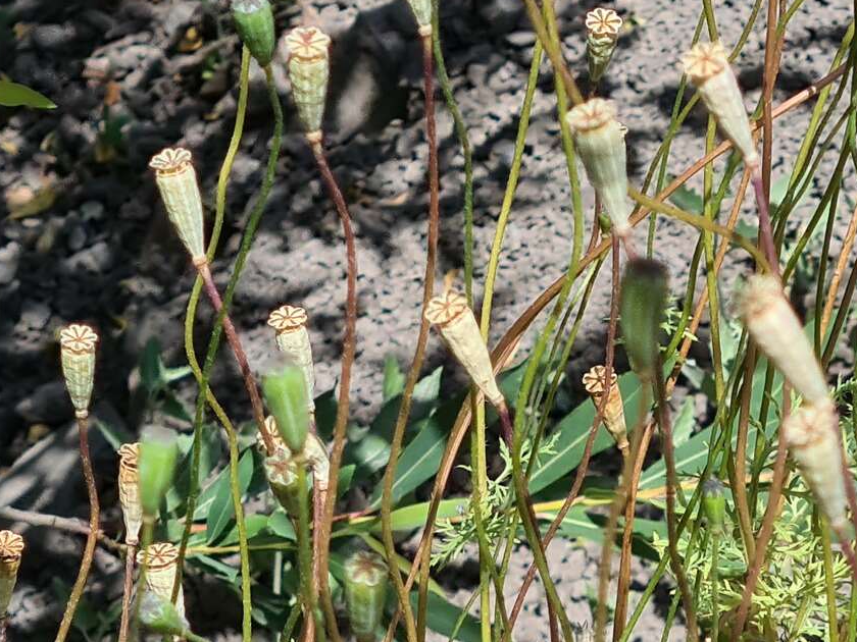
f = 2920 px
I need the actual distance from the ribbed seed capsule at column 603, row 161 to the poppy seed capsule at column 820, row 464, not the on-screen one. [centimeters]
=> ~6.2 cm
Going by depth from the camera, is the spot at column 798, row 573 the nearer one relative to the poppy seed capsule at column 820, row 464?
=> no
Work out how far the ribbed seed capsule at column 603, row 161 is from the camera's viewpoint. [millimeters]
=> ~386 mm
